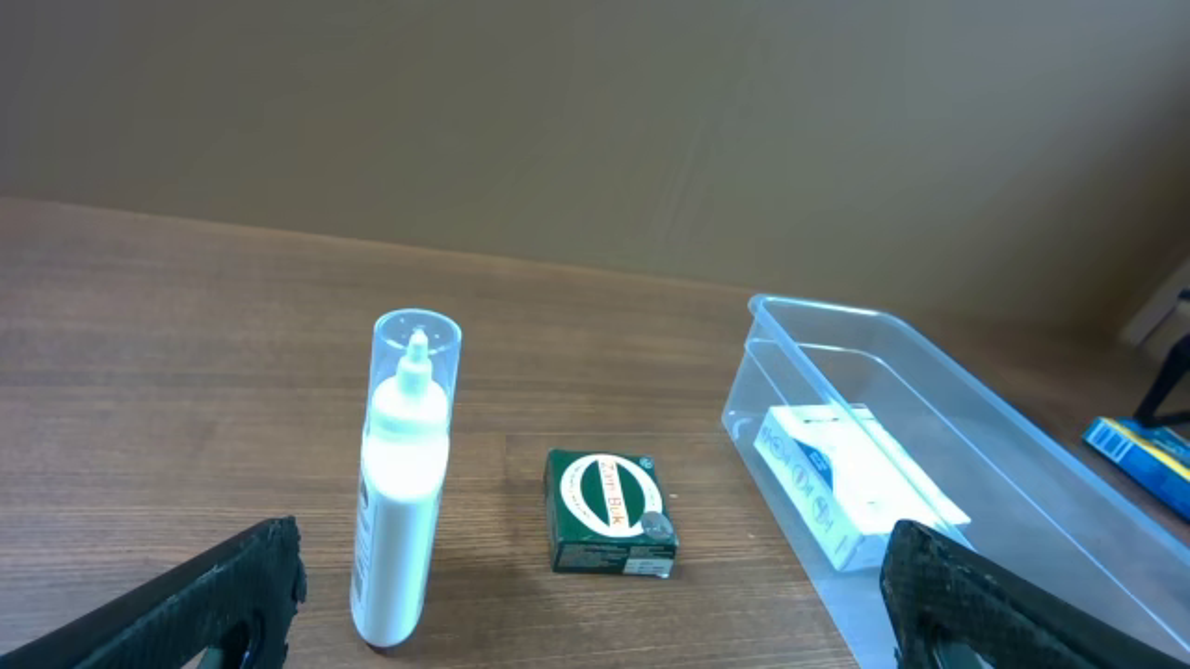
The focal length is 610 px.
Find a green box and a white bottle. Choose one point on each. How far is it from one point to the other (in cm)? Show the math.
Green box: pixel (614, 537), depth: about 29.9 cm
White bottle: pixel (419, 337), depth: about 20.2 cm
Gap in the image plane: about 12.1 cm
Depth gap = 29.9 - 20.2 = 9.7 cm
Straight-line distance = sqrt(gap in the image plane^2 + depth gap^2) = sqrt(12.1^2 + 9.7^2) = 15.5 cm
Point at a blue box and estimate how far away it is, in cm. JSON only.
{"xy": [1146, 452], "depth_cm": 51.1}
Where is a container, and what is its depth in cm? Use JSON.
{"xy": [837, 355], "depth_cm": 44.9}
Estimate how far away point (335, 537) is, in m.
0.289
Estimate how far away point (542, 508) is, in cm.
33.7
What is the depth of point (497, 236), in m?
0.600
